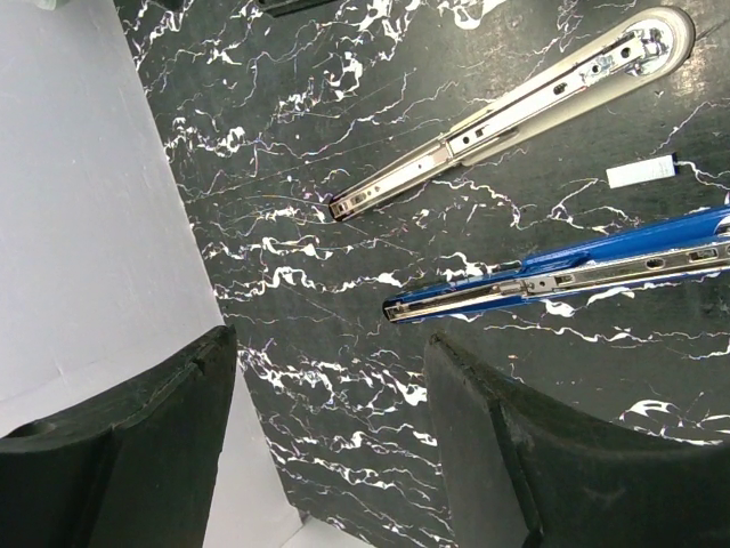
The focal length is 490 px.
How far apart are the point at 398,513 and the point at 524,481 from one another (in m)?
0.59

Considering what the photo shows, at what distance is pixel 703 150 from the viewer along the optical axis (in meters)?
0.28

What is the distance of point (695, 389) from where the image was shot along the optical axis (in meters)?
0.33

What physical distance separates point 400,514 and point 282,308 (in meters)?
0.29

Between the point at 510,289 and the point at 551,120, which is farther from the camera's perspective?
the point at 510,289

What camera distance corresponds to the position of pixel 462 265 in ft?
1.37

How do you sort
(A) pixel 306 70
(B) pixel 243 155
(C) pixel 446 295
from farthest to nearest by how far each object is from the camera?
(B) pixel 243 155 → (A) pixel 306 70 → (C) pixel 446 295

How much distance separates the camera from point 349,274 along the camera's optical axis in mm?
514

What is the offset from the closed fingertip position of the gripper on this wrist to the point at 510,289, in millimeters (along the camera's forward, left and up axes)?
(219, -117, 8)

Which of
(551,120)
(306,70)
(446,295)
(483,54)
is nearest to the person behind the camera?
(551,120)

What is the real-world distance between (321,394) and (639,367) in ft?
1.26

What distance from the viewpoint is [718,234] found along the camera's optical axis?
0.28 metres

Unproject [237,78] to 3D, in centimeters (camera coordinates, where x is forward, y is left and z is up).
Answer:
(52.7, 13.8, 21.2)

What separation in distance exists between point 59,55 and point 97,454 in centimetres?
72.1

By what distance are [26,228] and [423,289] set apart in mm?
487

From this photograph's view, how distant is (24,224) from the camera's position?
22.49 inches

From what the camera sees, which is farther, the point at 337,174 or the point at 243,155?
the point at 243,155

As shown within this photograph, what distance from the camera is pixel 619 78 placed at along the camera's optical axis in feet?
0.95

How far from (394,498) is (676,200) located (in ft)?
1.50

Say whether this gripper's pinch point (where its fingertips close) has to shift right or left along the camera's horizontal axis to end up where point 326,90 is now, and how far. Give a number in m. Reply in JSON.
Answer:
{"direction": "left", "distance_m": 0.024}

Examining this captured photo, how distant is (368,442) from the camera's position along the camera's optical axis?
0.59 meters

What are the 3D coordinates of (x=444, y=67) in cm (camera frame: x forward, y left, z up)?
(36.7, -5.8, 15.1)

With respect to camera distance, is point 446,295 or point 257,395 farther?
point 257,395

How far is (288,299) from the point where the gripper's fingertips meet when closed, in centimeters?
46.4

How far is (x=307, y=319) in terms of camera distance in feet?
1.94

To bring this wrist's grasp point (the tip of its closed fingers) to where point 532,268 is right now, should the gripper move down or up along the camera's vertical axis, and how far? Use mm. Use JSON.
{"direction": "up", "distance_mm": 23}

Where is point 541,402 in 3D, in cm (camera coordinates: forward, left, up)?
(9.3, -3.2, -2.4)
